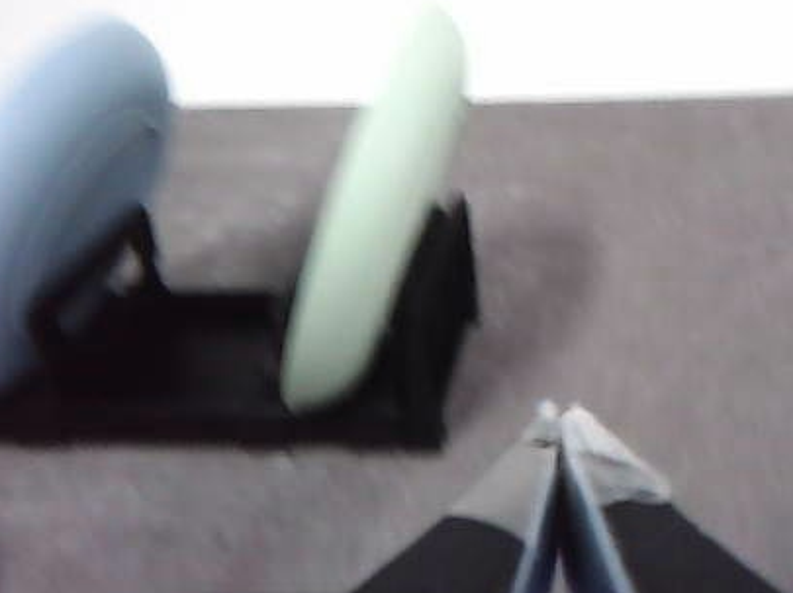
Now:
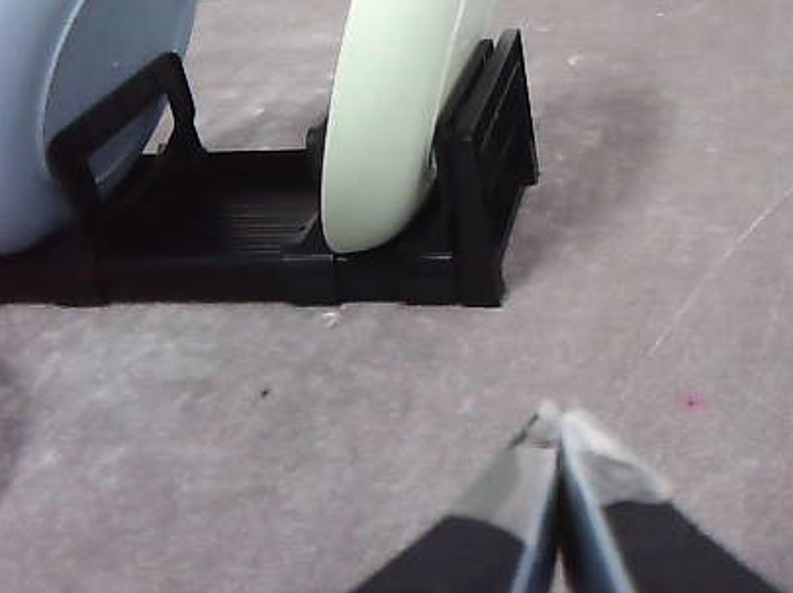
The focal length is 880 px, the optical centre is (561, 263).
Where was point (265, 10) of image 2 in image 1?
[222, 126]
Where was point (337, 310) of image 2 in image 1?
[289, 458]
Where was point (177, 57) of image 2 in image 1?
[145, 210]
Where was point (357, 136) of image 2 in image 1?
[316, 322]
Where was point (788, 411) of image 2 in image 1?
hidden
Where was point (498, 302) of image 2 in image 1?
[439, 449]
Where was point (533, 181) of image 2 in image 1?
[475, 326]
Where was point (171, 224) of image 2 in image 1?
[131, 362]
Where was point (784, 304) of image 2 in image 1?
[694, 456]
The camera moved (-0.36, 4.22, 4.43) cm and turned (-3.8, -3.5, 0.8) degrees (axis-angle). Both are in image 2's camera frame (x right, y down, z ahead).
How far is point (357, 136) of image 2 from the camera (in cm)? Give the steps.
Same point in image 1: (316, 322)
Lens distortion: small
Corrected for the turn = (316, 322) rotated by (3.8, 3.5, -0.8) degrees = (374, 266)
Parallax in y = 266 − 136 = 130 px
Pixels from centre = 266 − 263 = 3 px
Depth = (focal length × move down − pixels from centre × move ahead) ÷ parallax = (880 × 4.22 − 3 × 4.43) ÷ 130 = (3713.6 − 13.29) ÷ 130 = 3700.31 ÷ 130 = 28.5 cm
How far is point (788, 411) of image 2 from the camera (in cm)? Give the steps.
Same point in image 1: hidden, so can't triangulate
Depth ≈ 29.7 cm
